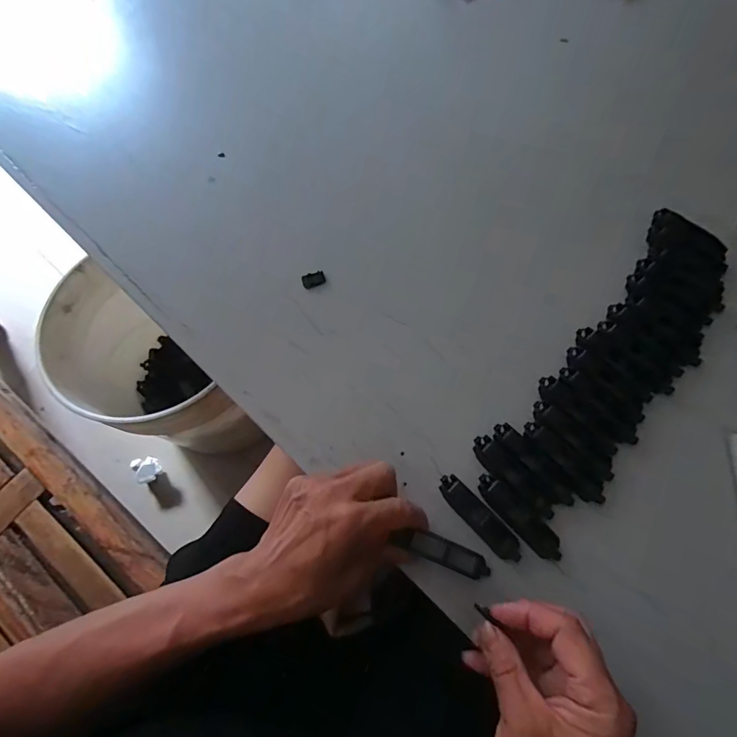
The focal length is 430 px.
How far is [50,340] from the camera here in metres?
0.63

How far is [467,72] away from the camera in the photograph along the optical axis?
20.08 inches

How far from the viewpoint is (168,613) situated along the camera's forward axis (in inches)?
10.77

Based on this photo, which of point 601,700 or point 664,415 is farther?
point 664,415

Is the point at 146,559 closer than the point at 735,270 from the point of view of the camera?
No

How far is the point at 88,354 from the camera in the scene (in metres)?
0.72

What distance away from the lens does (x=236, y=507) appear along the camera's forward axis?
43.7 centimetres

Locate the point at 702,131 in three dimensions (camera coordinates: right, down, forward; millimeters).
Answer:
(530, -376, 684)

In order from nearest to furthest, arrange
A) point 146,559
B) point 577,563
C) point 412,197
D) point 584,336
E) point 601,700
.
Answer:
1. point 601,700
2. point 577,563
3. point 584,336
4. point 412,197
5. point 146,559

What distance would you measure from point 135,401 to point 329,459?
0.67 m

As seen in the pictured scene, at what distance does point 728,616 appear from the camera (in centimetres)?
30.3

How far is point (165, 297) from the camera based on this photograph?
1.298 feet

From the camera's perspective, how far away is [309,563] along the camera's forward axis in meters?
0.26

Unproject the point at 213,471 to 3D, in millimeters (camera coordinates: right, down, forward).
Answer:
(-327, 217, 910)

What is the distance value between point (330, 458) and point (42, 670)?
21.6 cm

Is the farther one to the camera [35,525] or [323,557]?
[35,525]

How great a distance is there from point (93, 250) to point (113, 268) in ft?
0.10

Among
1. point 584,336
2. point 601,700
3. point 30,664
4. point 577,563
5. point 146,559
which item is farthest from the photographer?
point 146,559

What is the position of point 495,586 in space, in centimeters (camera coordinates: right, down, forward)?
(9.0, 15.5, 30.6)

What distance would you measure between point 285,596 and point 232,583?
0.04m

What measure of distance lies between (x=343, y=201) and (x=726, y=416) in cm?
38.4

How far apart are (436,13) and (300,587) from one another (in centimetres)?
63.2

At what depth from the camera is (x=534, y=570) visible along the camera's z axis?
30.9 centimetres
